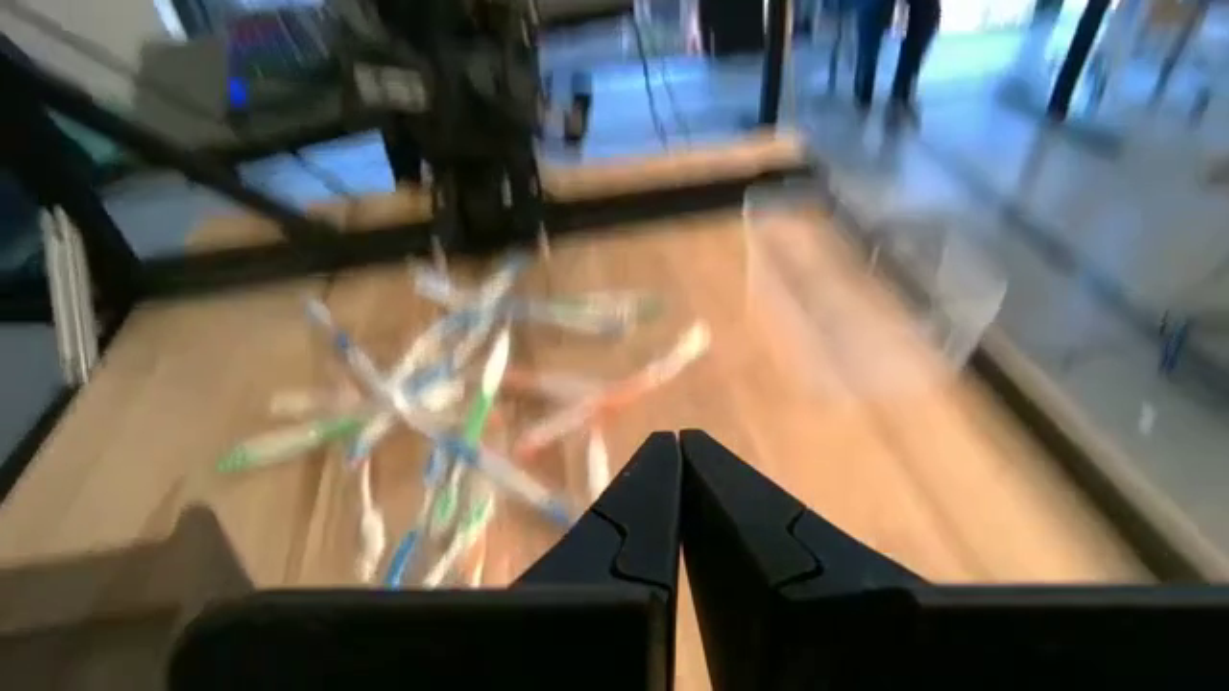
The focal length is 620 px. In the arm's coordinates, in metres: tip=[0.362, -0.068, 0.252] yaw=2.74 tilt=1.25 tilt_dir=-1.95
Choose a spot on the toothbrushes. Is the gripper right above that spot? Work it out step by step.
Toothbrushes: at (475, 407)
Spot straight below the gripper: below the picture
Error right in the picture ≈ -0.146 m
Error up in the picture ≈ 0.260 m
Picture right, in the arm's axes = (cos(yaw), sin(yaw)) = (cos(2.74), sin(2.74)) = (-0.920, 0.391)
Picture up, in the arm's axes = (-sin(yaw), cos(yaw)) = (-0.391, -0.920)
Move = error right · picture right + error up · picture up = -0.146 · (-0.920, 0.391) + 0.260 · (-0.391, -0.920) = (0.033, -0.296) m
Goal = tip + move = (0.362, -0.068) + (0.033, -0.296) = (0.395, -0.364) m
Length of the move = √(0.033² + (-0.296)²) = 0.298 m
Lined up (within 0.02 m)? 0.298 ≥ 0.02, so no
